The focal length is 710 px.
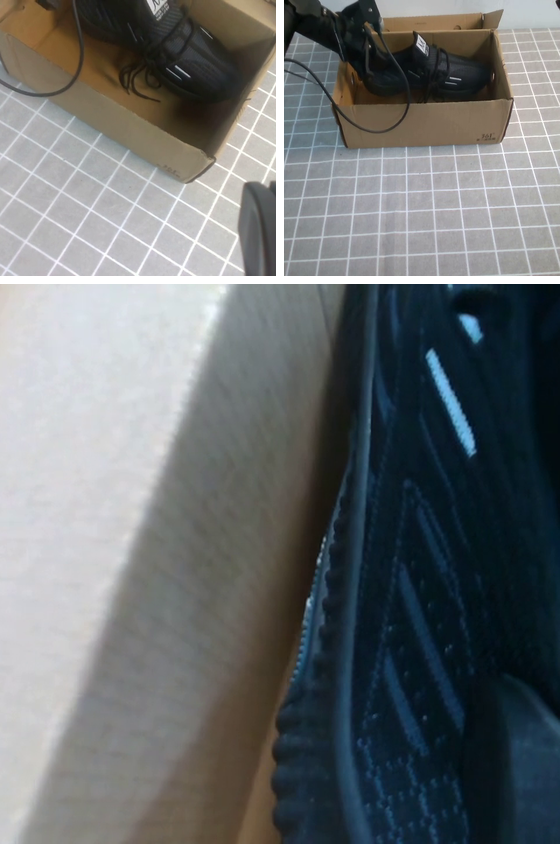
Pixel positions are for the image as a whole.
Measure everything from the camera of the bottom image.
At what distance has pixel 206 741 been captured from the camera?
0.175 meters

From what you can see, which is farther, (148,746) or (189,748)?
(189,748)

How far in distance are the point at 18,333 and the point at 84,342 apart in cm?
6.6

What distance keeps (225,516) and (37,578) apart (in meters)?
0.041

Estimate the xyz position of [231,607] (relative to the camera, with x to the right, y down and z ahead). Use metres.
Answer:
(-0.012, 0.011, 0.170)

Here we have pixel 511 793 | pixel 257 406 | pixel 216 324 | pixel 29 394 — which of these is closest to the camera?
pixel 511 793

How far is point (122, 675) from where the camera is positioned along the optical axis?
130mm

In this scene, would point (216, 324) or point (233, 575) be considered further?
point (233, 575)

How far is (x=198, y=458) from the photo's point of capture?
0.138 metres

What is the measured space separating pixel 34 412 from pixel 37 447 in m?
0.019

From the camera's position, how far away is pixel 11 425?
0.638 ft

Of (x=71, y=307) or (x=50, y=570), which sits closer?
(x=50, y=570)

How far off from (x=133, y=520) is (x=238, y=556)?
4.3cm

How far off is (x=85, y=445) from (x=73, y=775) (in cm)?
6.9

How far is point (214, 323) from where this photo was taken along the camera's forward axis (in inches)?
5.34

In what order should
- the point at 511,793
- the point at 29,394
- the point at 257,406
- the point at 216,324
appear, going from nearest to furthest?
the point at 511,793 < the point at 216,324 < the point at 257,406 < the point at 29,394

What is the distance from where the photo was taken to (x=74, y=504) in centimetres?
14.4

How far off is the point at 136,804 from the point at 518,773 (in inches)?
3.55

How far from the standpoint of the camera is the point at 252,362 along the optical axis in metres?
0.151

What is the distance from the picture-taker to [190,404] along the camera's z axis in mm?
132

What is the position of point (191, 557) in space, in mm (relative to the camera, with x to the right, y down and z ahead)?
(-18, -1, 145)

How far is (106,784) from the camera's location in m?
0.132

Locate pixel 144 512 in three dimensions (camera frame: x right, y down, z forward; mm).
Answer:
(-24, -9, 127)
